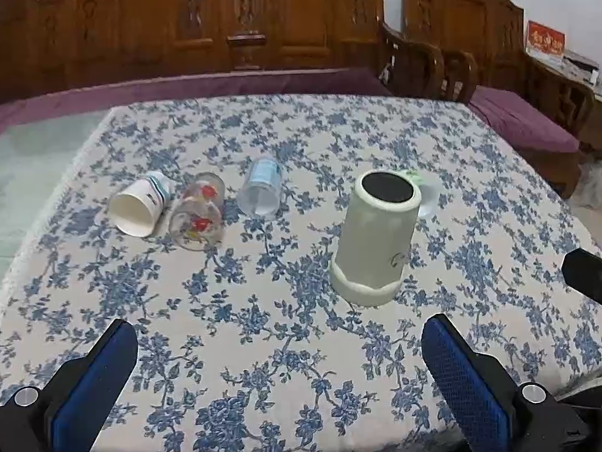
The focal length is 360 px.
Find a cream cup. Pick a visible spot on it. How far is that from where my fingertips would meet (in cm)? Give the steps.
Where the fingertips would meet: pixel (280, 312), depth ≈ 13.1 cm
Cream cup: pixel (374, 247), depth ≈ 34.3 cm
Forward = object depth - fingertip depth = 34.3 - 13.1 = 21.2 cm
Right of the fingertips ≈ 9.3 cm
Down from the fingertips ≈ -0.8 cm
Straight-line distance = sqrt(forward^2 + right^2 + down^2) = sqrt(21.2^2 + 9.3^2 + (-0.8)^2) = 23.2 cm
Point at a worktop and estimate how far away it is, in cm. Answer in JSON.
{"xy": [258, 371], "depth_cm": 32.9}
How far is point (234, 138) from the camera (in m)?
0.695
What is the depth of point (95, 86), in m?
1.348
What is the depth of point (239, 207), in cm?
52.3
